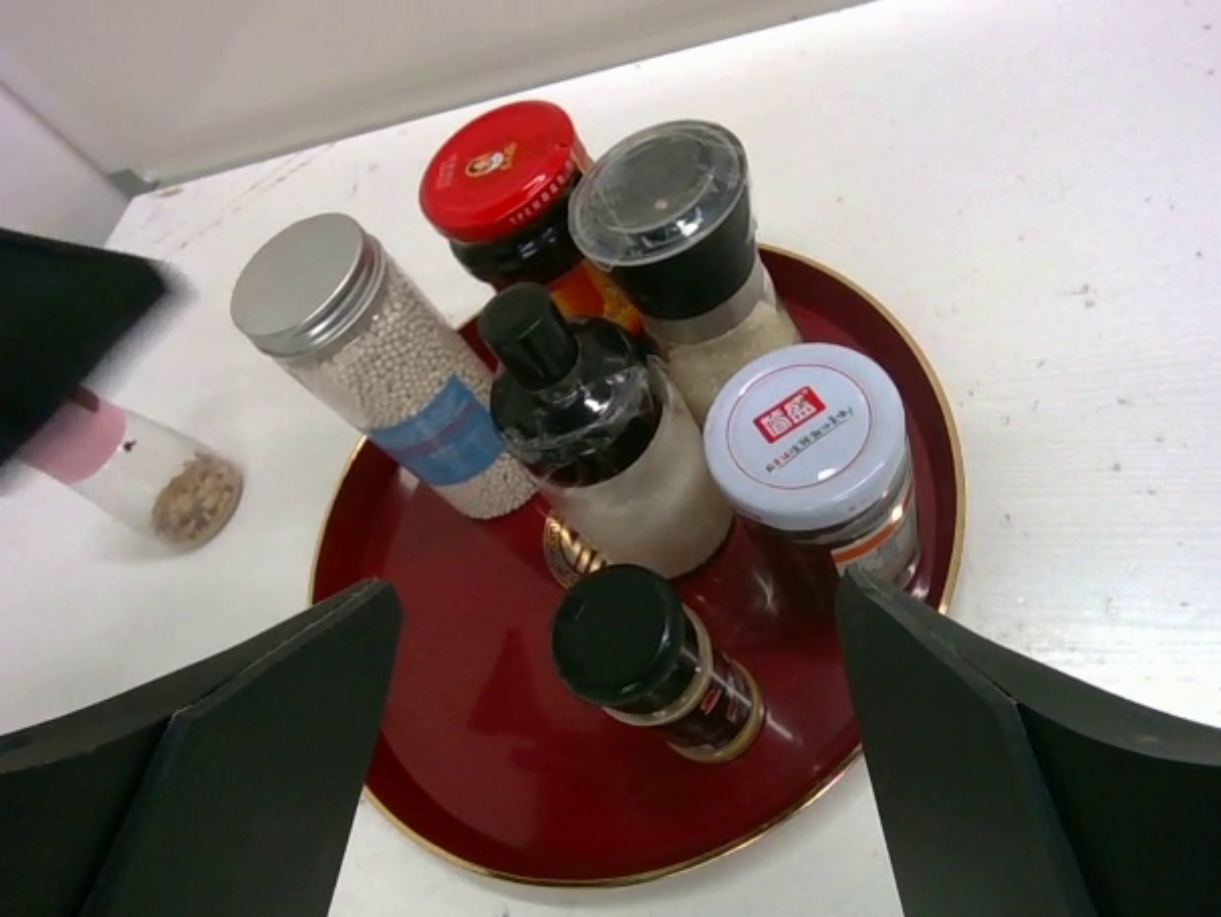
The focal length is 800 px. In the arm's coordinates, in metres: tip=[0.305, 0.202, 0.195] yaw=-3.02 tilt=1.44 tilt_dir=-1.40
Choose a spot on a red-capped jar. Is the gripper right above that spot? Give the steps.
Red-capped jar: pixel (502, 170)
Going straight down, the gripper lands at: (806, 776)
Error right in the image ≈ -0.060 m
Error up in the image ≈ 0.192 m
Image right, in the arm's axes = (cos(yaw), sin(yaw)) = (cos(-3.02), sin(-3.02)) = (-0.993, -0.121)
Image up, in the arm's axes = (-sin(yaw), cos(yaw)) = (0.121, -0.993)
Move = error right × image right + error up × image up = -0.060 × (-0.993, -0.121) + 0.192 × (0.121, -0.993) = (0.083, -0.183) m
Target = tip + move = (0.305, 0.202) + (0.083, -0.183) = (0.388, 0.019) m
Distance to move = √(0.083² + (-0.183)²) = 0.201 m
Lined up (within 0.02 m)? 0.201 ≥ 0.02, so no
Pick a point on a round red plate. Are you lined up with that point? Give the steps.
Round red plate: pixel (448, 726)
Going straight down, the gripper lands at: (806, 776)
Error right in the image ≈ -0.155 m
Error up in the image ≈ 0.034 m
Image right, in the arm's axes = (cos(yaw), sin(yaw)) = (cos(-3.02), sin(-3.02)) = (-0.993, -0.121)
Image up, in the arm's axes = (-sin(yaw), cos(yaw)) = (0.121, -0.993)
Move = error right × image right + error up × image up = -0.155 × (-0.993, -0.121) + 0.034 × (0.121, -0.993) = (0.158, -0.015) m
Target = tip + move = (0.305, 0.202) + (0.158, -0.015) = (0.463, 0.187) m
Distance to move = √(0.158² + (-0.015)²) = 0.159 m
Lined up (within 0.02 m)? 0.159 ≥ 0.02, so no
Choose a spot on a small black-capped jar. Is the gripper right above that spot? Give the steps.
Small black-capped jar: pixel (619, 635)
Going straight down, the gripper lands at: (806, 776)
Error right in the image ≈ -0.028 m
Error up in the image ≈ 0.020 m
Image right, in the arm's axes = (cos(yaw), sin(yaw)) = (cos(-3.02), sin(-3.02)) = (-0.993, -0.121)
Image up, in the arm's axes = (-sin(yaw), cos(yaw)) = (0.121, -0.993)
Move = error right × image right + error up × image up = -0.028 × (-0.993, -0.121) + 0.020 × (0.121, -0.993) = (0.030, -0.016) m
Target = tip + move = (0.305, 0.202) + (0.030, -0.016) = (0.335, 0.186) m
Distance to move = √(0.030² + (-0.016)²) = 0.034 m
Lined up (within 0.02 m)? 0.034 ≥ 0.02, so no
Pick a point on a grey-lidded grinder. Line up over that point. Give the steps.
Grey-lidded grinder: pixel (661, 196)
Going straight down, the gripper lands at: (806, 776)
Error right in the image ≈ 0.000 m
Error up in the image ≈ 0.152 m
Image right, in the arm's axes = (cos(yaw), sin(yaw)) = (cos(-3.02), sin(-3.02)) = (-0.993, -0.121)
Image up, in the arm's axes = (-sin(yaw), cos(yaw)) = (0.121, -0.993)
Move = error right × image right + error up × image up = 0.000 × (-0.993, -0.121) + 0.152 × (0.121, -0.993) = (0.018, -0.151) m
Target = tip + move = (0.305, 0.202) + (0.018, -0.151) = (0.323, 0.051) m
Distance to move = √(0.018² + (-0.151)²) = 0.152 m
Lined up to begin with (within 0.02 m)? 0.152 ≥ 0.02, so no
